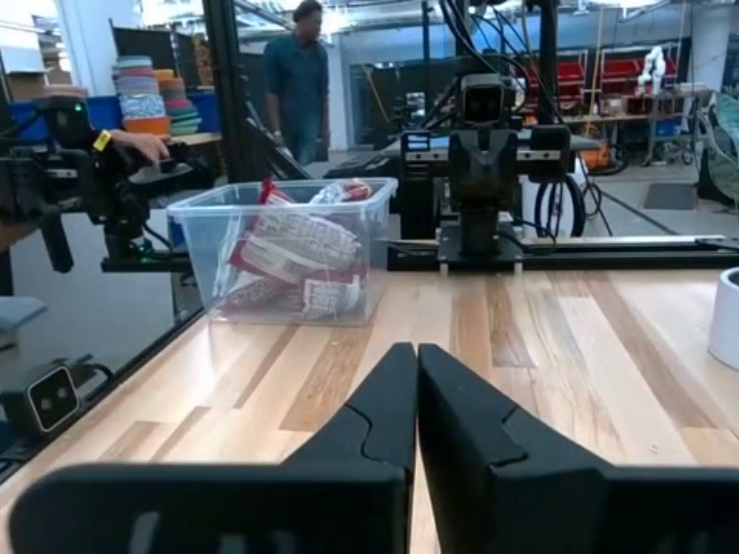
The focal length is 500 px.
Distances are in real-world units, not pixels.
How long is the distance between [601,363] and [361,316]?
0.889ft

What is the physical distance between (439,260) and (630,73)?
471.1 cm

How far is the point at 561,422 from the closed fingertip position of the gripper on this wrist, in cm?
34.0

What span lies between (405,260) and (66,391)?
511mm

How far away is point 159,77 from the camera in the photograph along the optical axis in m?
2.83

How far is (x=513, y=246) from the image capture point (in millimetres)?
792

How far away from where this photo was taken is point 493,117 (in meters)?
0.60

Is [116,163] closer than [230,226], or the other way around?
[230,226]

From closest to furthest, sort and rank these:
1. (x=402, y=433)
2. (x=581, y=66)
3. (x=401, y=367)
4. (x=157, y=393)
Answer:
(x=402, y=433), (x=401, y=367), (x=157, y=393), (x=581, y=66)

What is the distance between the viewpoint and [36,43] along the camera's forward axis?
300.4 centimetres

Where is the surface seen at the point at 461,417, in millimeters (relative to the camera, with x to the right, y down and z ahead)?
(13, 20, 71)

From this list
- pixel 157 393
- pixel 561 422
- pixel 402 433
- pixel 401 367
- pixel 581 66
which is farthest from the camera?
pixel 581 66

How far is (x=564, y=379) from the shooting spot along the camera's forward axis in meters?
0.46

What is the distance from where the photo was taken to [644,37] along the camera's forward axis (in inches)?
172.60

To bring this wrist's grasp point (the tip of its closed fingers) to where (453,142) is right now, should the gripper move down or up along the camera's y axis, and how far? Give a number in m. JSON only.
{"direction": "up", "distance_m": 0.171}

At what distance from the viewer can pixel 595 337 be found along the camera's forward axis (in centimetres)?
53.7

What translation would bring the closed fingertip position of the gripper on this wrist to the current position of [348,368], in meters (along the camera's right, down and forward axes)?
(-0.032, 0.075, 0.402)

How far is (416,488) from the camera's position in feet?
1.12

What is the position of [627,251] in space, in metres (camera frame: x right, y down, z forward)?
(0.415, -0.041, 0.798)

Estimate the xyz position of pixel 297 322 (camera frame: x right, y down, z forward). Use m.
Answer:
(-0.090, 0.057, 0.632)

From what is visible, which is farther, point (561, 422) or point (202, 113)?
point (202, 113)

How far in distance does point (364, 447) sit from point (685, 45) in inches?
217.78

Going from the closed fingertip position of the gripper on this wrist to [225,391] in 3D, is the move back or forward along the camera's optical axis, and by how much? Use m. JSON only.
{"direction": "forward", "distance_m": 0.374}

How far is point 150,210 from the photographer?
2.850ft

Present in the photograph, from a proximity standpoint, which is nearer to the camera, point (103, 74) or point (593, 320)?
point (593, 320)

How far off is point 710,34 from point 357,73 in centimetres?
309.9

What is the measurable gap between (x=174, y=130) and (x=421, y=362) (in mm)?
3102
